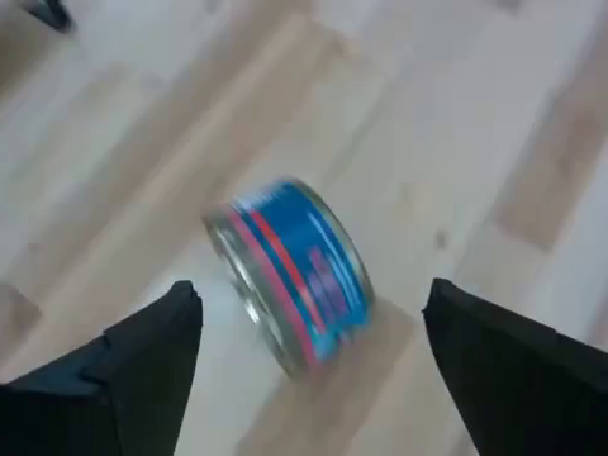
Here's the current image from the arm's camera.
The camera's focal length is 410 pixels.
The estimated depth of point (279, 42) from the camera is 28.0 cm.
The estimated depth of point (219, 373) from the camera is 21.5 cm.
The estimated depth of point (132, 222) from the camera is 23.6 cm.
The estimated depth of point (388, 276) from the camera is 23.5 cm.
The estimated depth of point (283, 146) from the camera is 25.6 cm.
